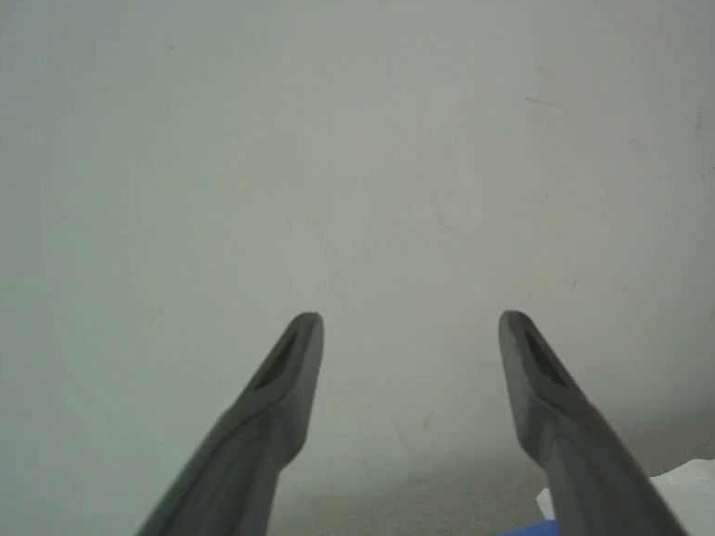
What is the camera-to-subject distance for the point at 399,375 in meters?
0.519

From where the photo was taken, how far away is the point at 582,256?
444mm

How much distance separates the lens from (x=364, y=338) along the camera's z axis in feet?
1.655

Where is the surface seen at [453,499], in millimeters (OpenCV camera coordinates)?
(86, 211, 405)

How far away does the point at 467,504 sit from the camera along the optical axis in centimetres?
39.4

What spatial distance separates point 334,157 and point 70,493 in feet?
1.820

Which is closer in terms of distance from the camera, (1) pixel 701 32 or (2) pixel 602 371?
(1) pixel 701 32

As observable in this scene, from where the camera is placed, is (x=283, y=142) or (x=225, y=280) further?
(x=225, y=280)

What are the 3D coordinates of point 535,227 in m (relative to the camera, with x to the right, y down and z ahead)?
(0.178, -0.040, 0.439)

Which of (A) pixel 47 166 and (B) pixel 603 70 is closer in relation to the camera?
(B) pixel 603 70

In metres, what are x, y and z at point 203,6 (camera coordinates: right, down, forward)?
(-0.132, -0.223, 0.400)

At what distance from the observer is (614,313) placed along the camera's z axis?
1.522 feet

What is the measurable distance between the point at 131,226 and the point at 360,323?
9.74 inches

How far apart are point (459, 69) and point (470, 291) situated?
0.724 ft

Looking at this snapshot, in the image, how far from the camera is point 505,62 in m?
0.387

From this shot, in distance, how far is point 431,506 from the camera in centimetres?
41.0

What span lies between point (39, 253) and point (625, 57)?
0.603 m

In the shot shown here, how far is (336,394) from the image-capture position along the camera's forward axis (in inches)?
21.08

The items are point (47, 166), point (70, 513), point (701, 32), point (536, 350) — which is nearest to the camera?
point (536, 350)

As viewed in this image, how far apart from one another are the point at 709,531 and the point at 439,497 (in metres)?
0.218

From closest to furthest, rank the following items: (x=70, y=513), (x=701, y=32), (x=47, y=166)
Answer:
(x=701, y=32) < (x=47, y=166) < (x=70, y=513)

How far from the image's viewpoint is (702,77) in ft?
1.212

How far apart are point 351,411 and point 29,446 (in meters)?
0.399
